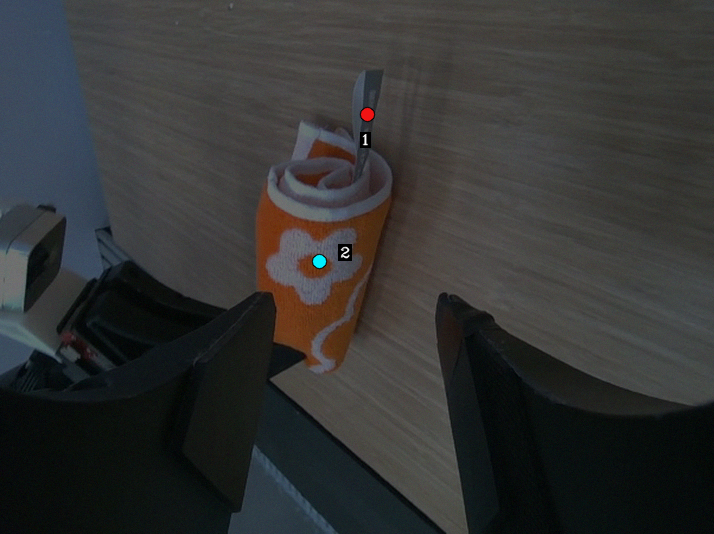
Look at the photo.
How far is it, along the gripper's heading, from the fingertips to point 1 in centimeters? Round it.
10 cm
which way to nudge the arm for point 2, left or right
left
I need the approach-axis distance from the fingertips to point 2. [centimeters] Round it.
6 cm
